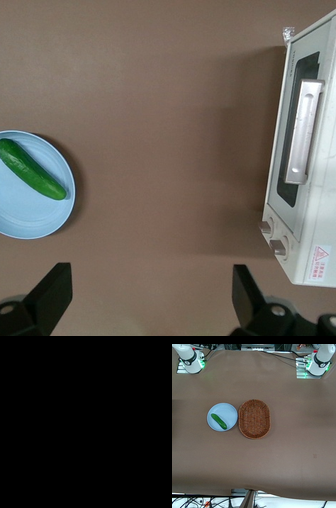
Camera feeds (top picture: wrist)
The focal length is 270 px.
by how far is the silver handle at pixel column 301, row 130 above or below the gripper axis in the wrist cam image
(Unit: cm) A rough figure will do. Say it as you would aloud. Eight centimetres up
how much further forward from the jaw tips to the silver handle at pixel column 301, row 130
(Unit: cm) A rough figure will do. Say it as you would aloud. Twenty centimetres
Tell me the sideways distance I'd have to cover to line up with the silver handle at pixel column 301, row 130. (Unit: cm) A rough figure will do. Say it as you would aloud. Seventeen centimetres right
